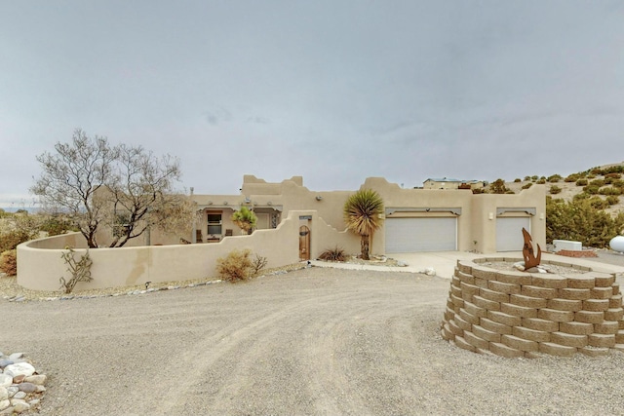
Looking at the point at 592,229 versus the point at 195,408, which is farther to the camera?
the point at 592,229

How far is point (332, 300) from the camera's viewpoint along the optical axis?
8.57 metres

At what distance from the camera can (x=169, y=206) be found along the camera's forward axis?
44.4 feet

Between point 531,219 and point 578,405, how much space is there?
18731 millimetres

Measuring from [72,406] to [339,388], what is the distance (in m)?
3.55

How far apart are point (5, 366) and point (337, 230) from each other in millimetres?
14171

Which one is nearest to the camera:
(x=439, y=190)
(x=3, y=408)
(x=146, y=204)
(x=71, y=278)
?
(x=3, y=408)

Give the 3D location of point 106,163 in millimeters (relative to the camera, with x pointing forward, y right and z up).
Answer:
(12461, -9046, 1977)

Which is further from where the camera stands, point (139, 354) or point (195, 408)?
point (139, 354)

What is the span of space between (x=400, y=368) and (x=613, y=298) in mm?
3669

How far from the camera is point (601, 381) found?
3908 millimetres

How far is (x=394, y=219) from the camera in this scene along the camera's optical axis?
687 inches

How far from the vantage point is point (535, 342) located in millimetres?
4547

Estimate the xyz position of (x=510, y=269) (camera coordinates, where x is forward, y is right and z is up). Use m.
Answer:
(5.74, 4.03, -1.25)

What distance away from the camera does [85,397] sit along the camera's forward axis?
390 centimetres

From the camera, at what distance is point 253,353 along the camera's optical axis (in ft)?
17.0

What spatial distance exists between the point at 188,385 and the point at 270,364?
49.7 inches

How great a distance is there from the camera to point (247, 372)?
4.51 m

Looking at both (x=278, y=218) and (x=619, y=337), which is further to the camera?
(x=278, y=218)

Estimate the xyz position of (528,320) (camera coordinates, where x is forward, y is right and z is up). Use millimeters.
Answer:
(4609, 3537, -1828)

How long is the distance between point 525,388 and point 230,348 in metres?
4.76

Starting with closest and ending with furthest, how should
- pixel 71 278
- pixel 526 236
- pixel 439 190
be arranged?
pixel 526 236 → pixel 71 278 → pixel 439 190

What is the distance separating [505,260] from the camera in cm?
676
